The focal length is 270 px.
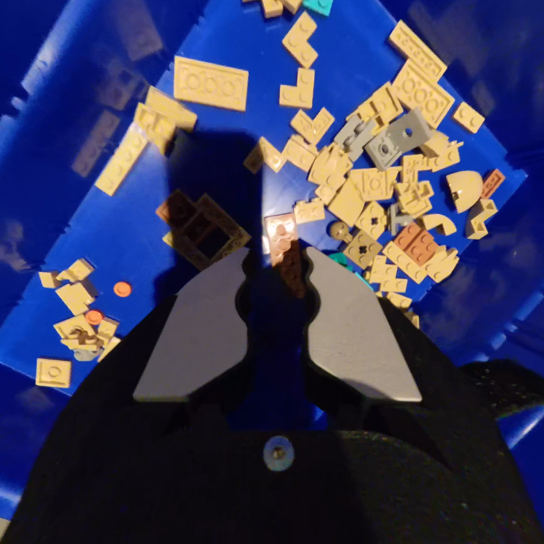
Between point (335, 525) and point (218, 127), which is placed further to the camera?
point (218, 127)

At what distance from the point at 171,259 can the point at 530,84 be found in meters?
0.184

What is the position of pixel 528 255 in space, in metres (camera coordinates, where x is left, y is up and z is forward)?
(-0.125, 0.009, 0.126)

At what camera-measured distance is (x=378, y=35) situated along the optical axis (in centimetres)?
12.6

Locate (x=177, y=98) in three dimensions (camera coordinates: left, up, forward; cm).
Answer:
(4.3, 7.9, 12.1)

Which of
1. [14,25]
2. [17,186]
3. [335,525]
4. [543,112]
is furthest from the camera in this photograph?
[543,112]

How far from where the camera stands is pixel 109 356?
73mm

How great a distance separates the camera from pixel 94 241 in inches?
5.38

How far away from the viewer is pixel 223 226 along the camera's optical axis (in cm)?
13.7

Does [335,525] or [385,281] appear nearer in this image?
[335,525]

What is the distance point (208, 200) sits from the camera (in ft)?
0.436

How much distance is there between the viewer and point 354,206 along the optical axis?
0.138 m

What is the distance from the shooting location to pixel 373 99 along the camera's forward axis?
0.128 m

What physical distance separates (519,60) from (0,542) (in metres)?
0.207

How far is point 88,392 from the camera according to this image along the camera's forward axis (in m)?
0.065

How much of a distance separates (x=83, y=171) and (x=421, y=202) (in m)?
0.168

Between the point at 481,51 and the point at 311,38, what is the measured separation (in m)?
0.075

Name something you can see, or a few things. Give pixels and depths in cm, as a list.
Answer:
- reddish-brown plate (285, 244): 14.3 cm
- bin floor (221, 39): 12.0 cm
- grey bracket (396, 138): 13.2 cm
- orange brick (415, 239): 14.8 cm
